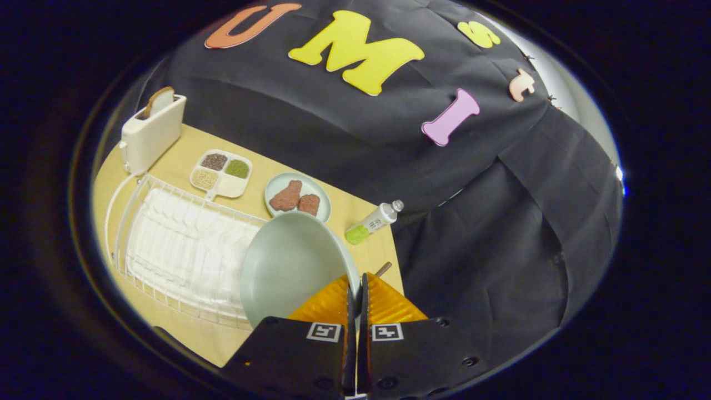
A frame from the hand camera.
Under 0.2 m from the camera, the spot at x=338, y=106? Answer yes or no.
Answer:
no
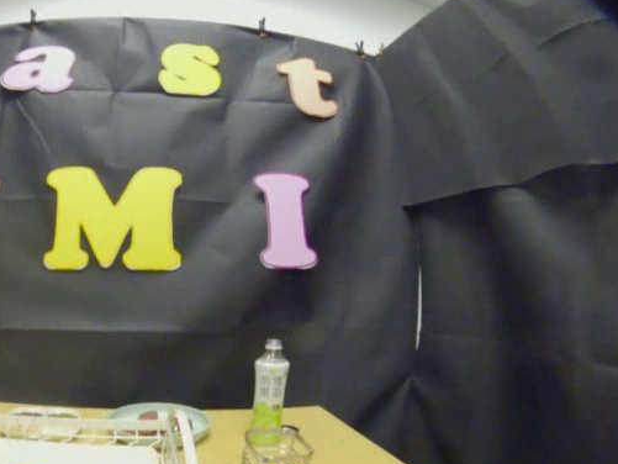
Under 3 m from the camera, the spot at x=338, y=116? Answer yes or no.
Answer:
yes
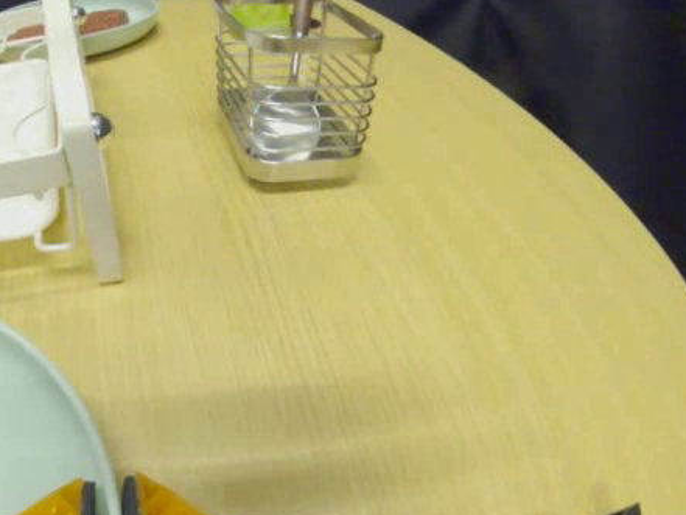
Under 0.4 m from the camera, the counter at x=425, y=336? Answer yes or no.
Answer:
yes
